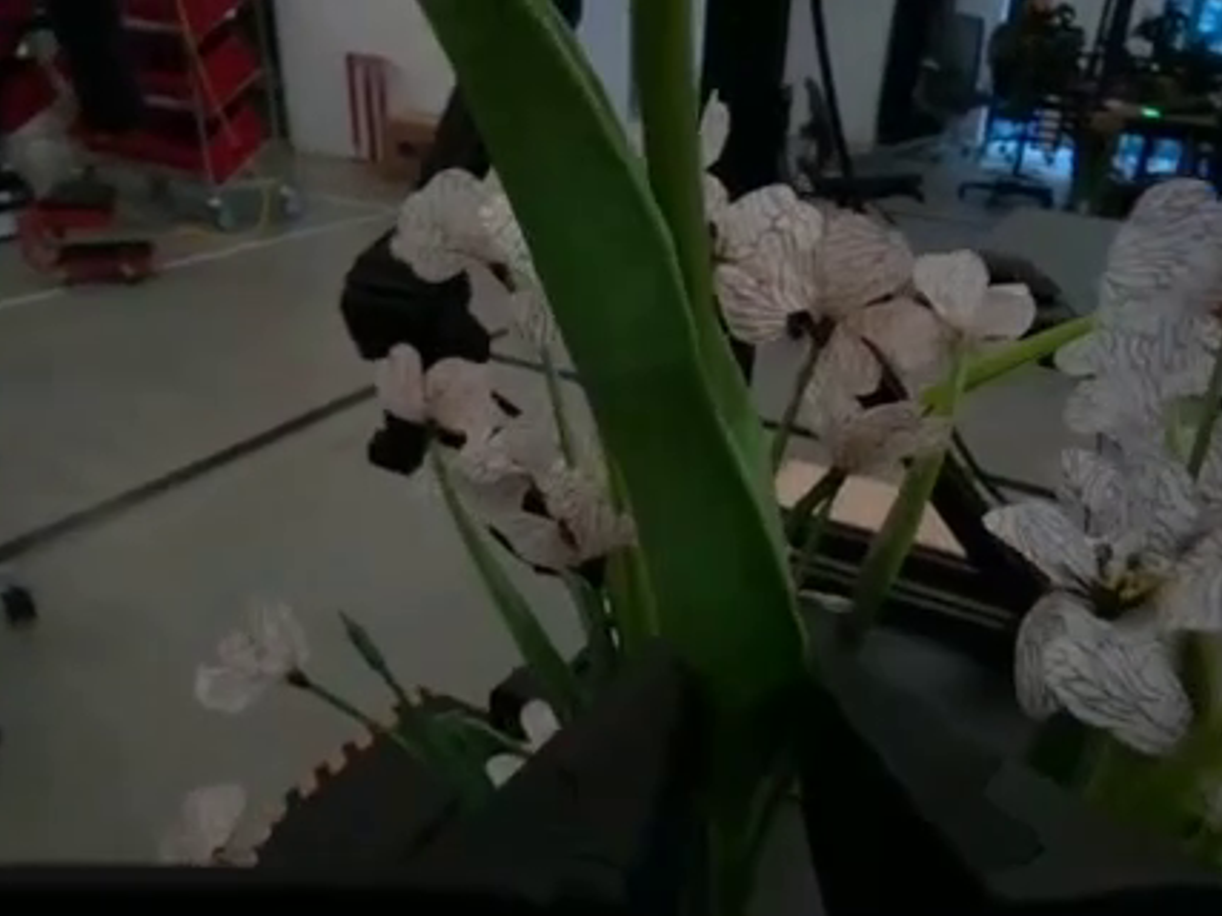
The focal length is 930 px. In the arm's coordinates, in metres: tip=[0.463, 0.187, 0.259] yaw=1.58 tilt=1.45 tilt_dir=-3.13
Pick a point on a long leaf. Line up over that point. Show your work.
Long leaf: at (576, 184)
Spot straight below the gripper: (748, 674)
Gap right in the image: about -0.020 m
Gap up in the image: about -0.004 m
Image right, in the arm's axes = (cos(yaw), sin(yaw)) = (cos(1.58), sin(1.58)) = (-0.009, 1.000)
Image up, in the arm's axes = (-sin(yaw), cos(yaw)) = (-1.000, -0.009)
Move = gap right * image right + gap up * image up = -0.020 * (-0.009, 1.000) + (-0.004) * (-1.000, -0.009) = (0.004, -0.020) m
New position = tip + move = (0.463, 0.187) + (0.004, -0.020) = (0.467, 0.167) m
Distance to move = sqrt(0.004^2 + (-0.020)^2) = 0.02040 m
Lined up to begin with (within 0.02 m)? 0.02040 >= 0.02, so no
